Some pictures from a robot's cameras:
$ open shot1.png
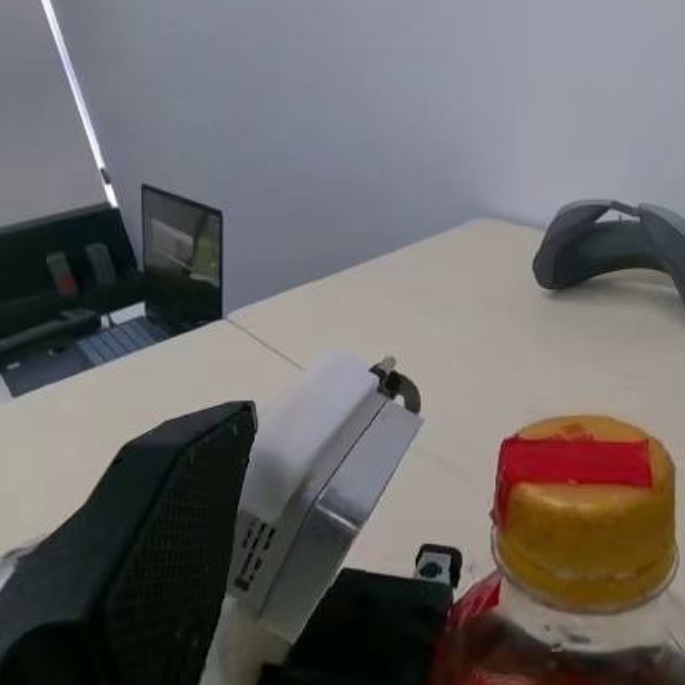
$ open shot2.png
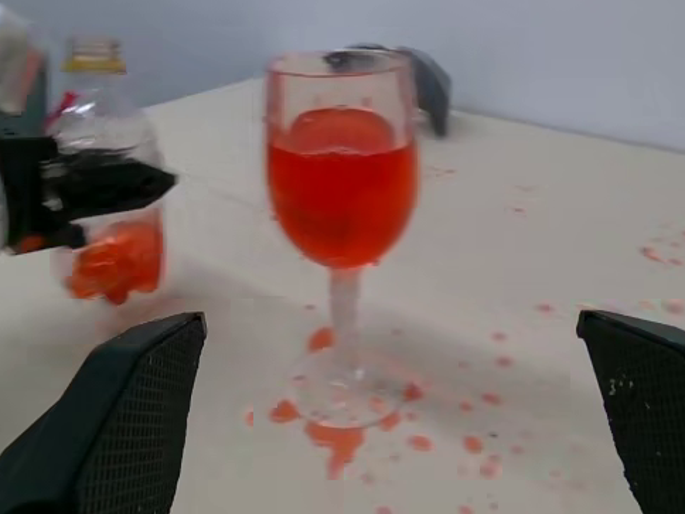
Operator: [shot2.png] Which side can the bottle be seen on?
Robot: left
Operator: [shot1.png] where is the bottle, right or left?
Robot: right
